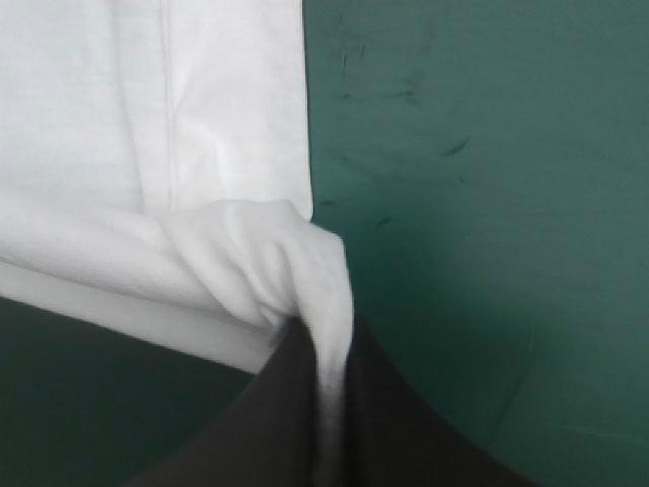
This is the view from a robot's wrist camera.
How far from the camera would you say the surface at x=383, y=46 is?
15.9 cm
Roughly how far is the surface at x=541, y=455 from the surface at x=371, y=170 in the actual scene?
9.9 cm
Range to the surface at x=588, y=70?
15.0 cm
Can you tell how far the surface at x=193, y=107 is from the camera?
16.4 cm
Can you measure the surface at x=383, y=46 to the surface at x=17, y=197?
12.9 cm
20 cm — is the surface at x=541, y=455 closer than that to the camera?
yes
What's the distance between the surface at x=478, y=87 and the surface at x=193, y=107?
9.0 cm
